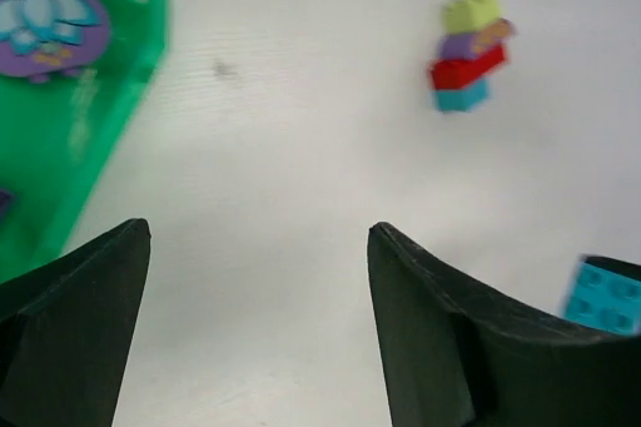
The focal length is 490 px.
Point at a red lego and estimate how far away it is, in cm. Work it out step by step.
Position in the image: (451, 74)
Opposite edges: (430, 80), (504, 60)
Span in the image = sqrt((504 - 430)^2 + (80 - 60)^2) = 77 px
Actual span: about 6.5 cm
Depth = focal length * actual span / span in the image = 490 * 6.5 / 77 = 41.4 cm
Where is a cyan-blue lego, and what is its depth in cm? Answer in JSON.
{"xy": [610, 302], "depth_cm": 23.4}
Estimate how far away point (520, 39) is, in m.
0.468
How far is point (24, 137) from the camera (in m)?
0.261
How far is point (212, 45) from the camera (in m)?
0.311
